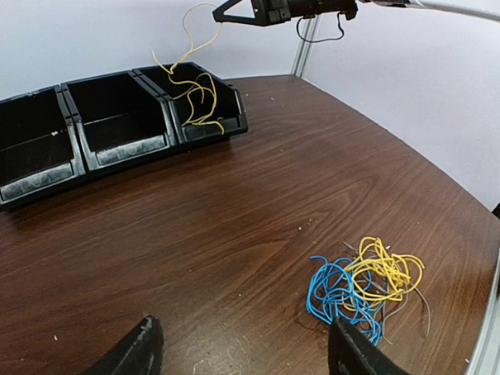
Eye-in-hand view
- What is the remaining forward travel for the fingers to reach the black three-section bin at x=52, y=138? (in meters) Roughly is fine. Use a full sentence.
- Along where the gripper points, the separation between its tips and the black three-section bin at x=52, y=138 is 0.29 m.
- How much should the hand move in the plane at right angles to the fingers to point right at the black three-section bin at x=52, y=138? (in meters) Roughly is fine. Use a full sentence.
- To face the black three-section bin at x=52, y=138 head-on, the hand should translate 0.30 m to the left and 0.01 m up.
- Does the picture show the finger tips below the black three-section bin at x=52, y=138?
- Yes.
